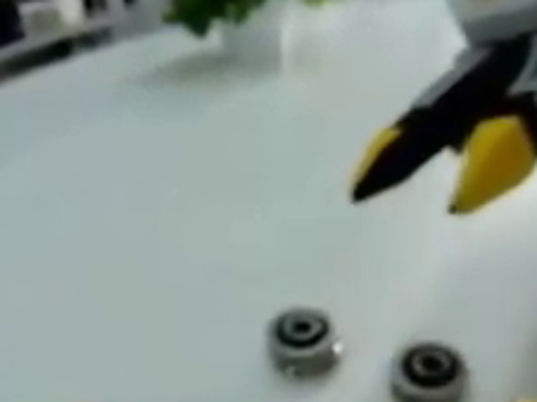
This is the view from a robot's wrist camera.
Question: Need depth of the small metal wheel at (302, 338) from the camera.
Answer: 272mm.

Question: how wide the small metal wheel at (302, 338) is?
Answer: 39mm.

